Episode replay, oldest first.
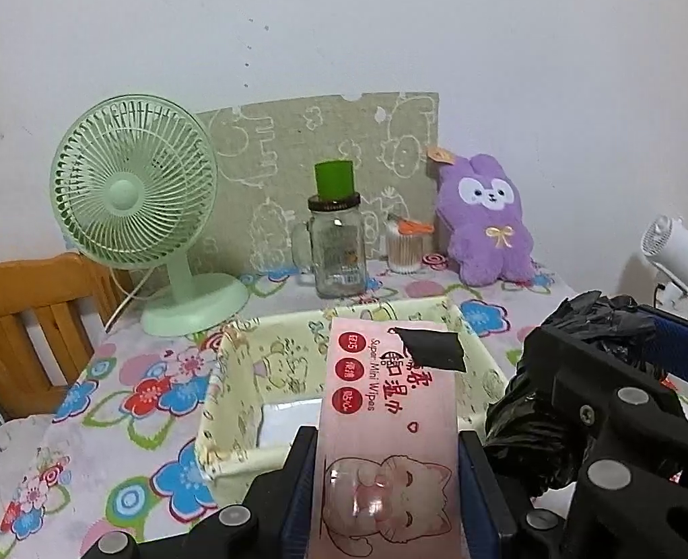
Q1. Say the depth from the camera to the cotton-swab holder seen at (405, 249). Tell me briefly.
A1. About 63.2 cm from the camera.

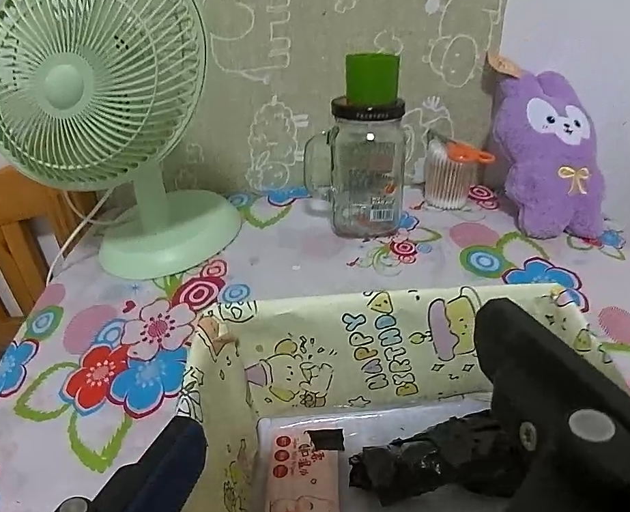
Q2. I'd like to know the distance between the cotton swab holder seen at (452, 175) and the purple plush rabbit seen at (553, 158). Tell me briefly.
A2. Approximately 12.1 cm.

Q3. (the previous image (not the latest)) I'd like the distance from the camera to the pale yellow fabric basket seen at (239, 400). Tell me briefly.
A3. Maybe 30.1 cm.

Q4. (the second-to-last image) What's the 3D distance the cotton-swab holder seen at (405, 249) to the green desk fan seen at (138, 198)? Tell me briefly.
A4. That's roughly 39.1 cm.

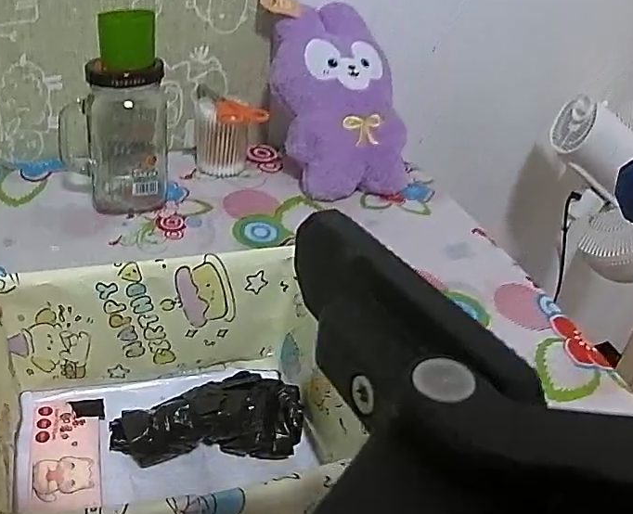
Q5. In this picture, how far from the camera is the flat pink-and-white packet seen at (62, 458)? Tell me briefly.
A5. It's roughly 27.6 cm from the lens.

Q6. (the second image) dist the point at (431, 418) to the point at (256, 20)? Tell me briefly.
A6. That's roughly 46.0 cm.

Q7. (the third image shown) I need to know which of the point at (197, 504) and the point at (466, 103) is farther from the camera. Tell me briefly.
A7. The point at (466, 103) is deeper.

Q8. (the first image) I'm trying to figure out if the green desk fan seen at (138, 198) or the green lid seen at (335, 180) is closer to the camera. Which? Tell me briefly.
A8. It looks like the green desk fan is nearer.

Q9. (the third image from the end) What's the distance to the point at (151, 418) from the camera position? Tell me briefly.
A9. It's 38.1 cm away.

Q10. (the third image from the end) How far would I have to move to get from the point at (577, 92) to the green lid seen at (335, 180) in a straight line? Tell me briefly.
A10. My estimate is 49.3 cm.

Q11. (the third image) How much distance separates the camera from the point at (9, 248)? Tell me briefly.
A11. It's about 45.1 cm away.

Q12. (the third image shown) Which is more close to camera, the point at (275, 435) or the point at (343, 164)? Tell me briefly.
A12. The point at (275, 435), by the look of it.

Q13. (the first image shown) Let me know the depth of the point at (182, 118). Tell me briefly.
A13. It's 41.2 cm away.

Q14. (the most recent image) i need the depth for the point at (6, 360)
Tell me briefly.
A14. 28.3 cm from the camera.

